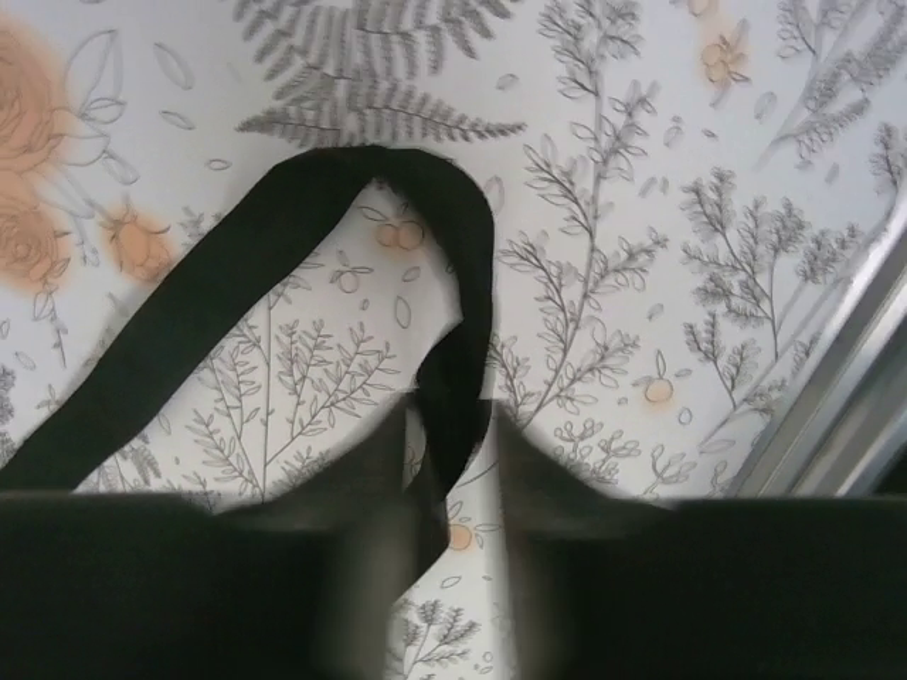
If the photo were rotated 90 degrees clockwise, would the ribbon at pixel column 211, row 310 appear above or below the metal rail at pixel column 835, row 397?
above
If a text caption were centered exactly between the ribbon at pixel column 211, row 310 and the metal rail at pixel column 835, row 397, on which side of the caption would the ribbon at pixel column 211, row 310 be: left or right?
left
